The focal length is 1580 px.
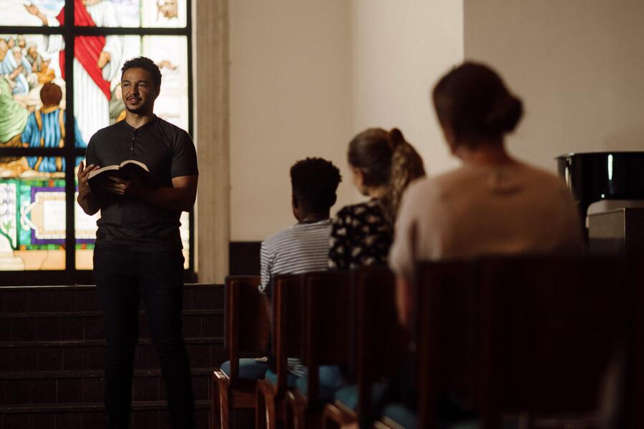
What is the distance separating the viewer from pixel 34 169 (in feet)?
45.3

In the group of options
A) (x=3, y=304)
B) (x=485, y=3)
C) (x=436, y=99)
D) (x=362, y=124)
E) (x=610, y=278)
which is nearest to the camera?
(x=610, y=278)

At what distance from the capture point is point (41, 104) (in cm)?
1380

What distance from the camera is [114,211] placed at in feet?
21.6

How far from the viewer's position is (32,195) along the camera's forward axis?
1376cm

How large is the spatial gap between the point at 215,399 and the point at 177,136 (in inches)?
44.8

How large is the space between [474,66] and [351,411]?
4.18 ft

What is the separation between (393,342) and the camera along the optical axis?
12.6 ft

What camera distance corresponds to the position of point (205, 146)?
13409 mm

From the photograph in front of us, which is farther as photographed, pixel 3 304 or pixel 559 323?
pixel 3 304

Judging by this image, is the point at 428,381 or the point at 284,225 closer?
the point at 428,381

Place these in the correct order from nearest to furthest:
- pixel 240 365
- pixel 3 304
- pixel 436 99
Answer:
pixel 436 99 → pixel 240 365 → pixel 3 304

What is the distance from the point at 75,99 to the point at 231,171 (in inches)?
59.3

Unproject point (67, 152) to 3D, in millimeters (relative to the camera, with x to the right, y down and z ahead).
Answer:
(-2230, -543, 13863)

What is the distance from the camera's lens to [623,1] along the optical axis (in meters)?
9.14

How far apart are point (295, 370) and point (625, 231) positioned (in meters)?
2.47

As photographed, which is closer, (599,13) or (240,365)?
(240,365)

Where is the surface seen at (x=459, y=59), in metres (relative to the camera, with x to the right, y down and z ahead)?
(0.78, -0.87, 8.90)

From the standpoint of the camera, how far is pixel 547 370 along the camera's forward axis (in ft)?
9.11

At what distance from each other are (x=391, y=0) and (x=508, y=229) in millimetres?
8335

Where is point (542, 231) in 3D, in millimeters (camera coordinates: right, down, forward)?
(470, 36, 3368)

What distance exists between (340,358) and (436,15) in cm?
530

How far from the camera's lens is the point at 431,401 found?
3.04 m
